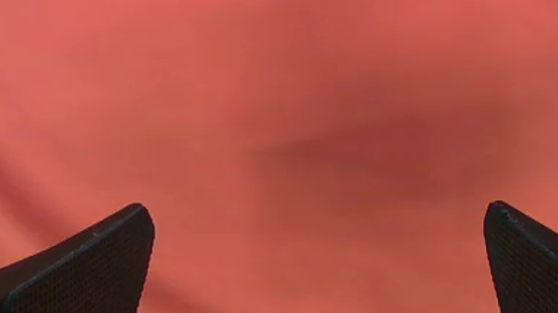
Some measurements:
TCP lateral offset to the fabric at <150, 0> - Left 5.6 cm.
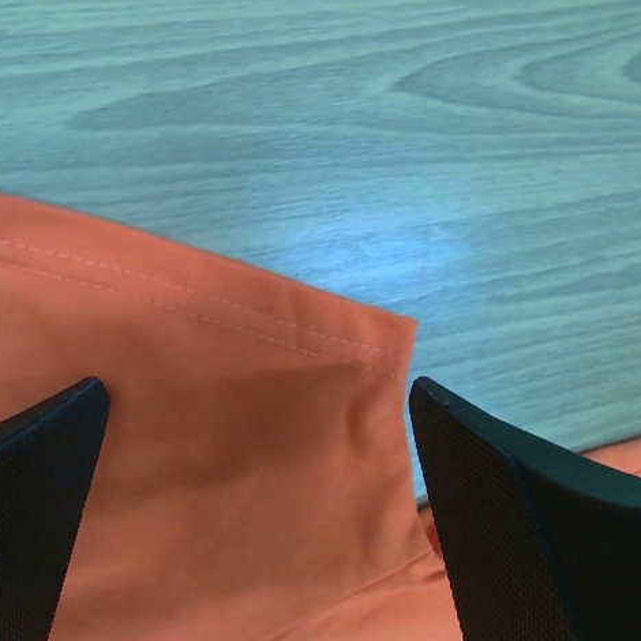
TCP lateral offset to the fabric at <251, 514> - Left 0.2 cm.
